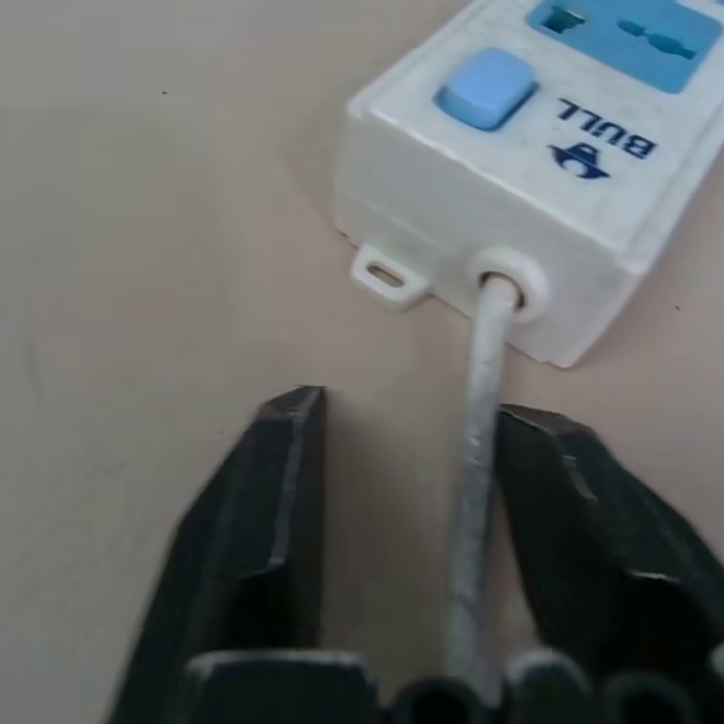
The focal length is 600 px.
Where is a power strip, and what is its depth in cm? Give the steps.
Location: (537, 147)
Edge pixels: (418, 48), (685, 204)
Apparent size = √((685 - 418)² + (204 - 48)²) = 309 px
Physical size ≈ 5.7 cm
Distance from the camera = focal length · physical size / apparent size = 600 · 5.7 / 309 = 11.1 cm
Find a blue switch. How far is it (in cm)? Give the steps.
Location: (486, 89)
Edge pixels: (462, 63), (513, 112)
Apparent size = √((513 - 462)² + (112 - 63)²) = 71 px
Physical size ≈ 1.3 cm
Distance from the camera = focal length · physical size / apparent size = 600 · 1.3 / 71 = 11.0 cm
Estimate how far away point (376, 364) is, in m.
0.12
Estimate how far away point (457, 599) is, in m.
0.09
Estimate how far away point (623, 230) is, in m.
0.10
